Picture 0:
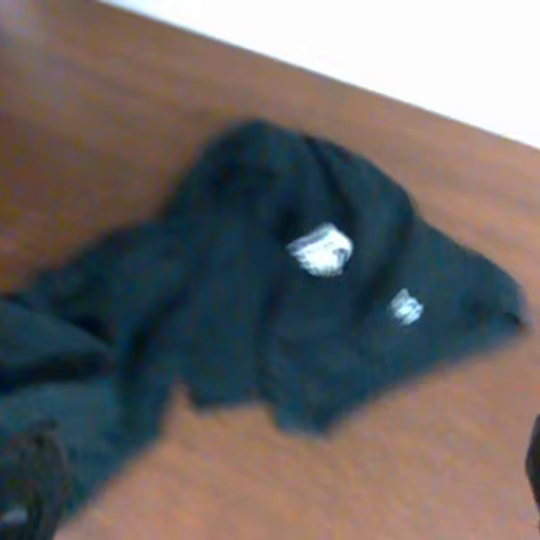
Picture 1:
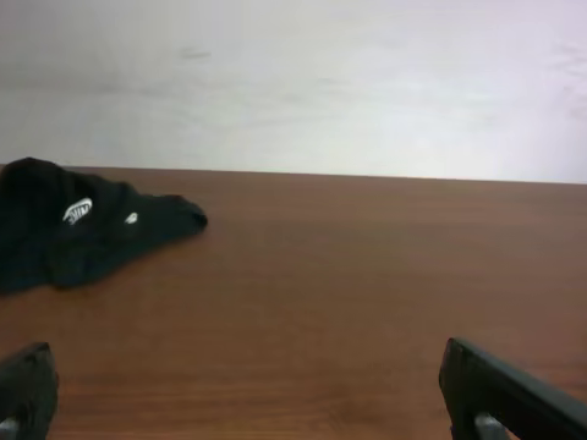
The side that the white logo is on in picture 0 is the right.
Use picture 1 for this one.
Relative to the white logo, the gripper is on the right.
